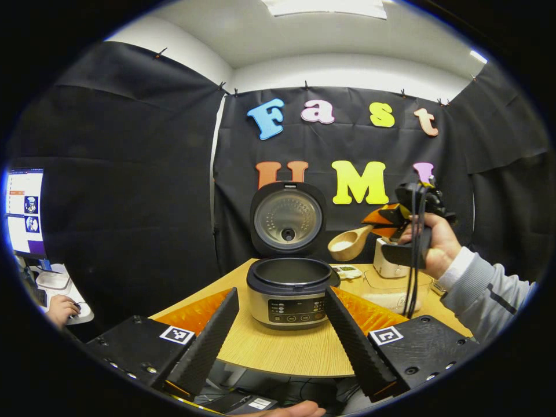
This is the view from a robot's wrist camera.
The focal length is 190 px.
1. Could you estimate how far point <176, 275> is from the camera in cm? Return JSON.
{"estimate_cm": 90.8}
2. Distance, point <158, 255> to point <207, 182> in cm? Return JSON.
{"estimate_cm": 59.1}
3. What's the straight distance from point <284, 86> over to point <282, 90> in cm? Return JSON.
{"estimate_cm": 6.4}
